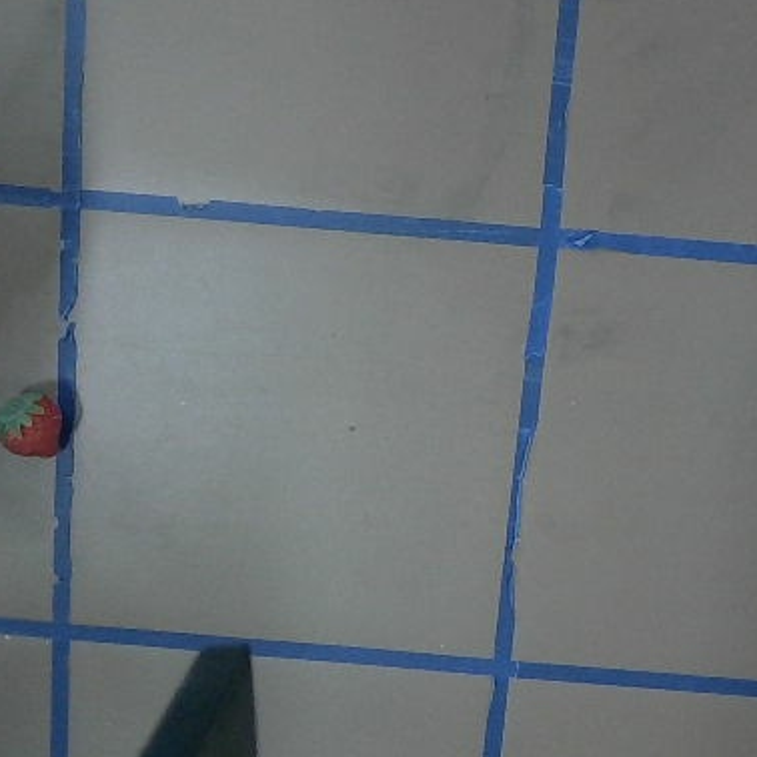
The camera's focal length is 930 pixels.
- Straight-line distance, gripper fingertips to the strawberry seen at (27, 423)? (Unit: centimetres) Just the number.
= 38.0
